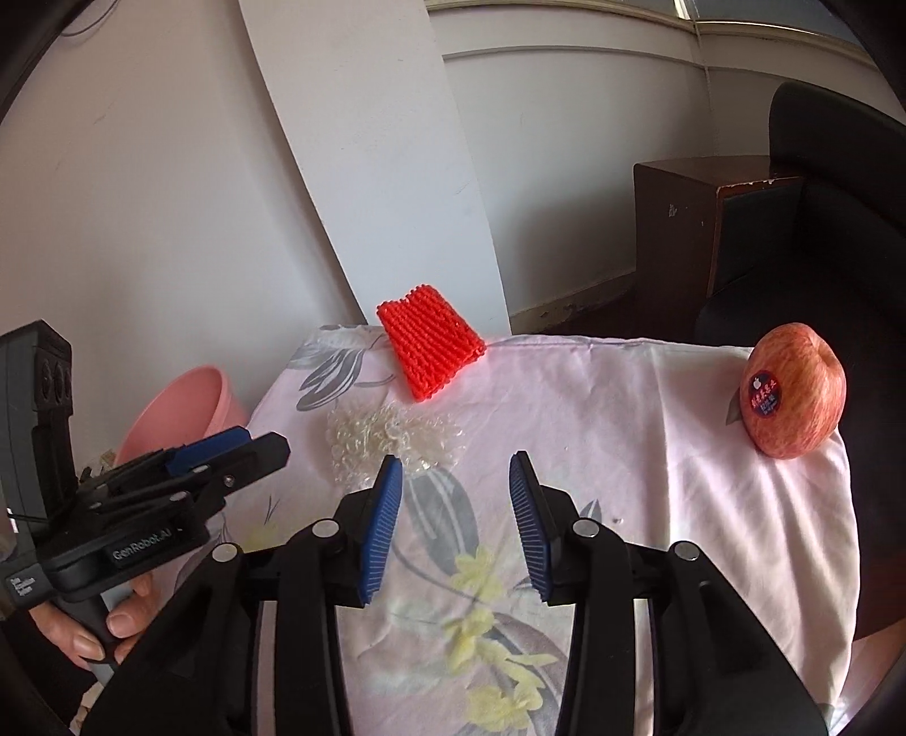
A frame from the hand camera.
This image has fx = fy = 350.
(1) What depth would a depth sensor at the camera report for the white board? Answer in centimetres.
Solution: around 46.4 centimetres
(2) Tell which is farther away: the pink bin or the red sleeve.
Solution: the pink bin
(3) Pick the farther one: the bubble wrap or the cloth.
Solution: the bubble wrap
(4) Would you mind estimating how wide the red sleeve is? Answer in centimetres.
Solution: around 6.1 centimetres
